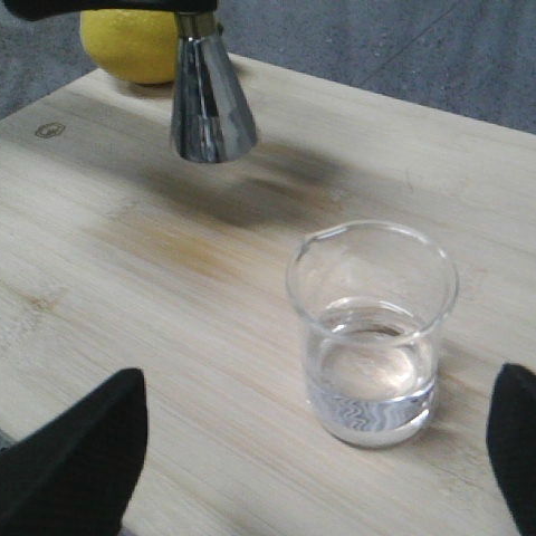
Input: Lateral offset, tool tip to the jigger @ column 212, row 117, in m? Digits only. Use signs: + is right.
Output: -0.048
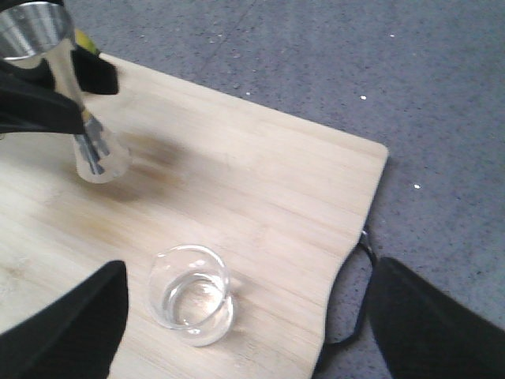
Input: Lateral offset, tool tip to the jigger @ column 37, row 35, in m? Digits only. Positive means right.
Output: -0.115
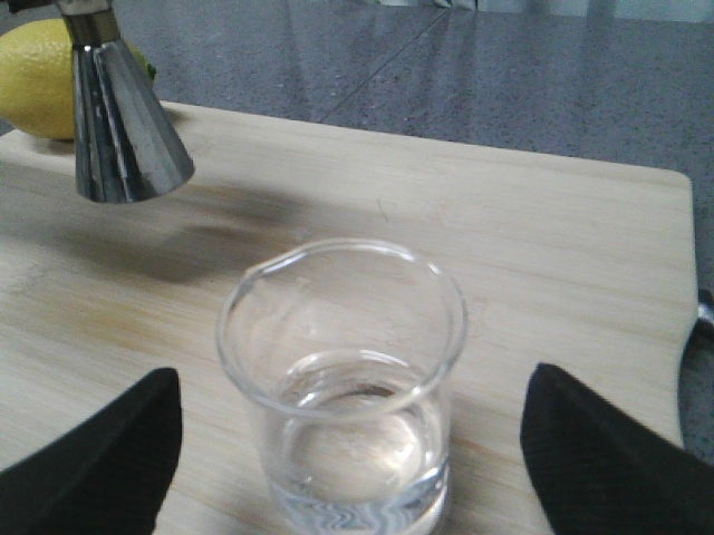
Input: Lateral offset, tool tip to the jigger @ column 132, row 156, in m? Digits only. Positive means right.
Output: -0.079
